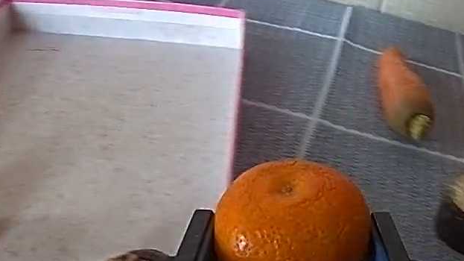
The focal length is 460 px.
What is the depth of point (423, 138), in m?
0.28
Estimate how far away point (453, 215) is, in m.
0.20
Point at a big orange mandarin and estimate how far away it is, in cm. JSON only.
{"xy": [291, 232], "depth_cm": 9.7}
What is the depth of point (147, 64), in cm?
29.4
